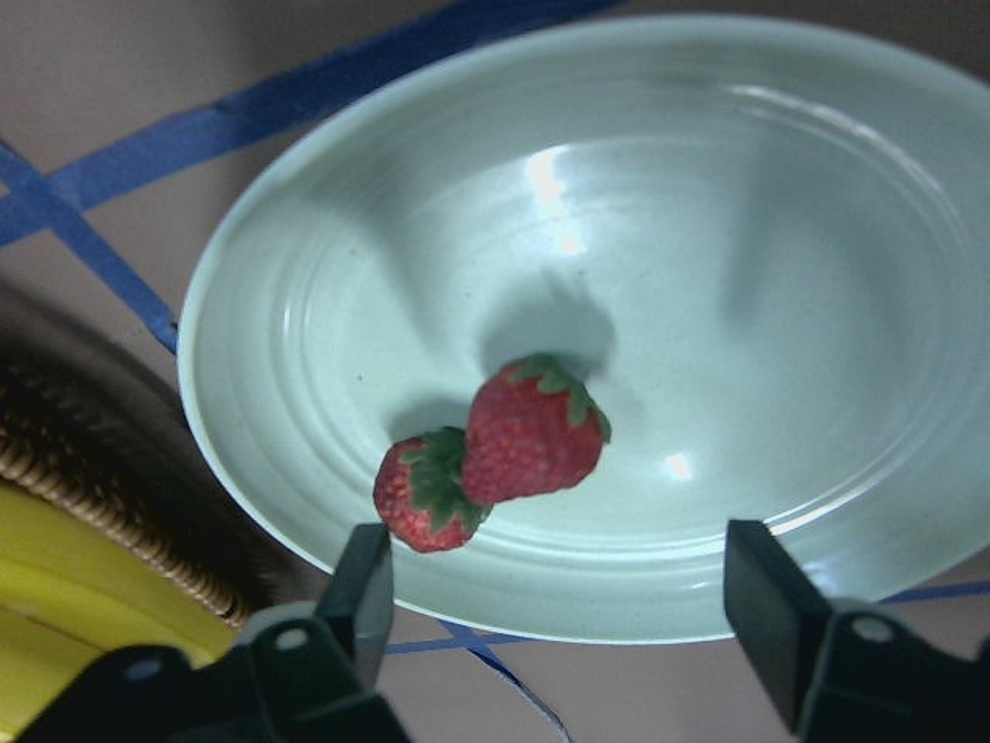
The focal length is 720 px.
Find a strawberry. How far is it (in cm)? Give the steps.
Pixel: (537, 429)
Endpoints: (516, 360), (544, 493)
Apparent size = sqrt((544 - 516)^2 + (493 - 360)^2) = 136 px
Physical size: about 3.2 cm
Depth = focal length * physical size / apparent size = 720 * 3.2 / 136 = 16.9 cm
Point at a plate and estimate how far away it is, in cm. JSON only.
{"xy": [727, 212], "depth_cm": 13.6}
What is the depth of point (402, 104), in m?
0.11
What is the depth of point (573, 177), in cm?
13.1
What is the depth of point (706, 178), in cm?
12.9
